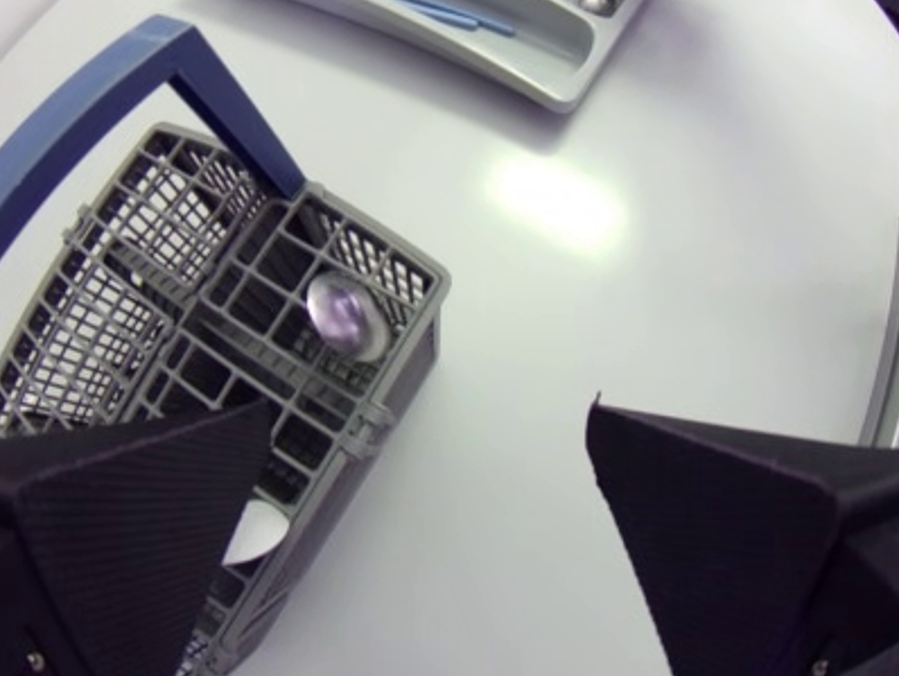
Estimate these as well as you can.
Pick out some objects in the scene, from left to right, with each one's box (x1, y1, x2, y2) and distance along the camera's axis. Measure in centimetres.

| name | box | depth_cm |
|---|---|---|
| metal spoon | [221, 497, 291, 565] | 12.9 |
| metal spoon | [307, 274, 391, 362] | 14.9 |

